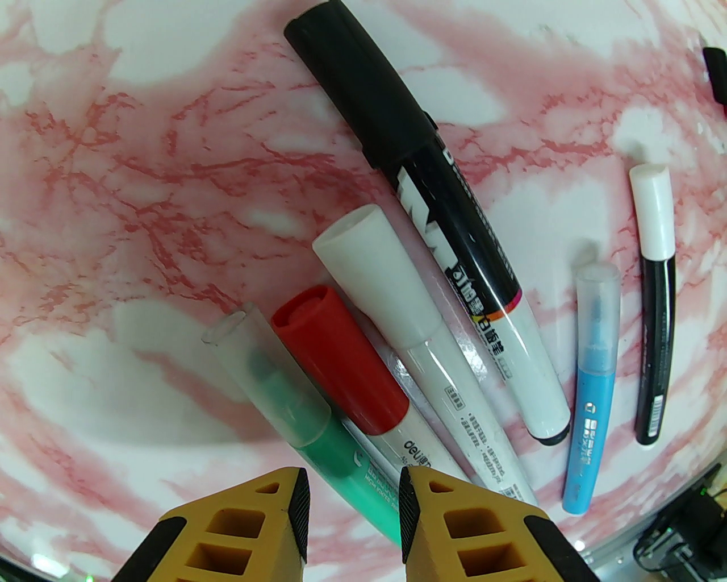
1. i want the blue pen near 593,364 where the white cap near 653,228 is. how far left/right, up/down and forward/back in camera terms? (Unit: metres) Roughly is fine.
Right: 0.02 metres / up: 0.05 metres / back: 0.01 metres
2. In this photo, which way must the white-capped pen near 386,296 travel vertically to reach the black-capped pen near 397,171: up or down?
Up
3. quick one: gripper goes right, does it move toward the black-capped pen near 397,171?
Yes
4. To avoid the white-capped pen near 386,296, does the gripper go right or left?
Left
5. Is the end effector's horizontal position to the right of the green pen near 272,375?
Yes
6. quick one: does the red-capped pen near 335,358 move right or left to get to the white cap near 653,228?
Right
